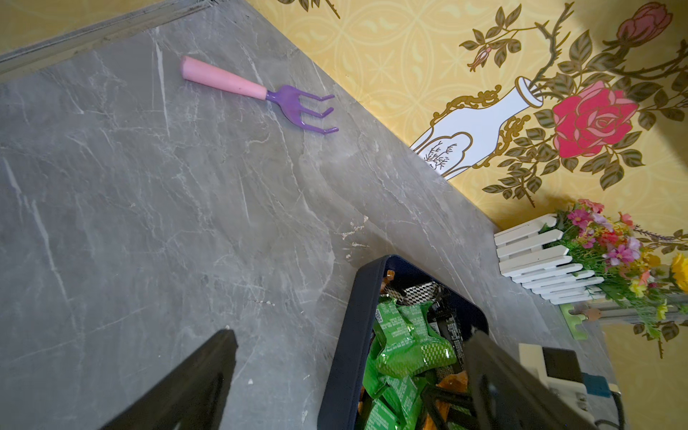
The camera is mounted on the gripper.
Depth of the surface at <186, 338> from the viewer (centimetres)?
It's 20.8 centimetres away.
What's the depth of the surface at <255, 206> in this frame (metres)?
Somewhere near 0.287 metres.
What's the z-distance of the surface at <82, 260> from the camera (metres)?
I'd say 0.195 metres.
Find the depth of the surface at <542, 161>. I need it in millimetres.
The camera is 473 millimetres from the surface at <542, 161>.
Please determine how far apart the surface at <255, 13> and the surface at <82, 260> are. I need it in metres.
Estimated: 0.438 metres.
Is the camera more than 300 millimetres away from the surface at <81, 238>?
no
